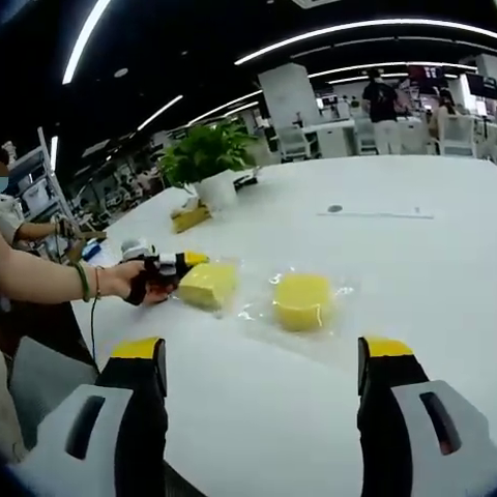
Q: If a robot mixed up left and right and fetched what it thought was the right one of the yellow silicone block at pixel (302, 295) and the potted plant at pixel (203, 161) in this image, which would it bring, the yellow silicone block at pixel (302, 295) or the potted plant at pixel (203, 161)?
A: the potted plant
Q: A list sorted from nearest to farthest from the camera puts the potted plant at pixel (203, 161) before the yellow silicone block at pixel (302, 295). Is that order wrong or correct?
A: wrong
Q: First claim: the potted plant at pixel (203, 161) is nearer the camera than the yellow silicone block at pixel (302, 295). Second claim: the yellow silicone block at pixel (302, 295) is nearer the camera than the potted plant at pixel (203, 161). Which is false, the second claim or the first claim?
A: the first claim
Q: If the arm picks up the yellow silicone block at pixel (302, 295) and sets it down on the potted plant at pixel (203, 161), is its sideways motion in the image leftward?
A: yes
